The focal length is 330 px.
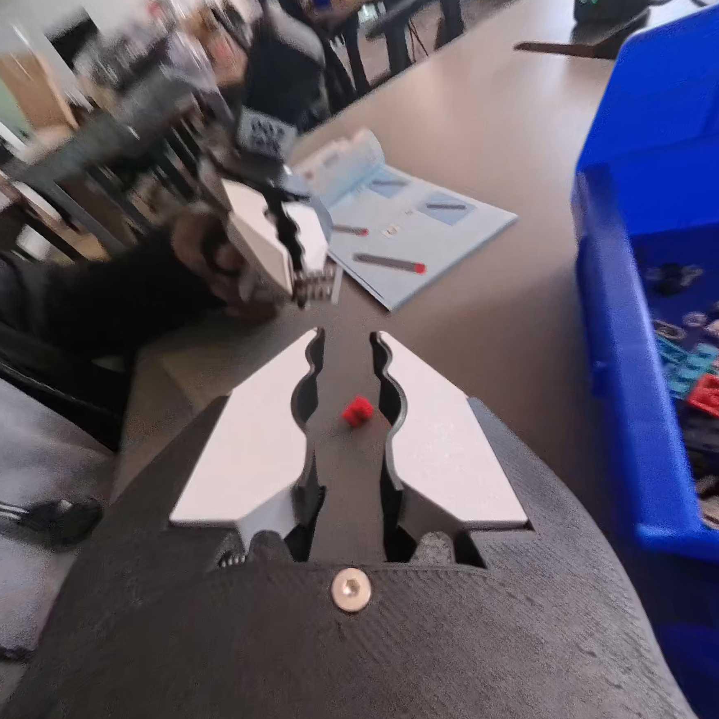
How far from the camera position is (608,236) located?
158 mm

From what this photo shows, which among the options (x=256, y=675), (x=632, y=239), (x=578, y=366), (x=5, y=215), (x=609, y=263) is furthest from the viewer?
(x=5, y=215)

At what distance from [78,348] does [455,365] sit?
37.8cm

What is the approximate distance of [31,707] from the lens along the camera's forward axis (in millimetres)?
41

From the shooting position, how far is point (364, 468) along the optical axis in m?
0.192

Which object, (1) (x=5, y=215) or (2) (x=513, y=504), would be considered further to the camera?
(1) (x=5, y=215)

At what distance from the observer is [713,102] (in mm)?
161

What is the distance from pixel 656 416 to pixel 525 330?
0.102 metres

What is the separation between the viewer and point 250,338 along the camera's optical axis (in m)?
0.302

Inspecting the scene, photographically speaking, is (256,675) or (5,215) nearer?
(256,675)

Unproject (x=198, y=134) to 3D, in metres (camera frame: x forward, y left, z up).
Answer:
(4.229, 2.072, 2.884)

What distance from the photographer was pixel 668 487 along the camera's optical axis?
0.325ft

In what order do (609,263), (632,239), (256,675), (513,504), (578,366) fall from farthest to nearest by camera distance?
(632,239) → (578,366) → (609,263) → (513,504) → (256,675)

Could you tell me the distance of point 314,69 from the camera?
212 millimetres

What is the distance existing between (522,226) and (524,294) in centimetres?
7.1

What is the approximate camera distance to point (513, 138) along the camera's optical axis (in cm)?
32.8

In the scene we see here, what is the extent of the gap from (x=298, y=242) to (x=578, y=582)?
19.6cm

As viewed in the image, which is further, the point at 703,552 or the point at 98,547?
the point at 703,552

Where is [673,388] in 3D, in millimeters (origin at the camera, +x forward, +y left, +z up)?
(148, -138, -13)

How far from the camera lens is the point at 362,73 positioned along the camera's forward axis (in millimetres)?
1443

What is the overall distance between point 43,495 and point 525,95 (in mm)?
574

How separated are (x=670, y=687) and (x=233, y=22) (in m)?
4.254

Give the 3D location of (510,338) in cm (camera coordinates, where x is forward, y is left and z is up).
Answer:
(20.6, -9.3, 1.3)
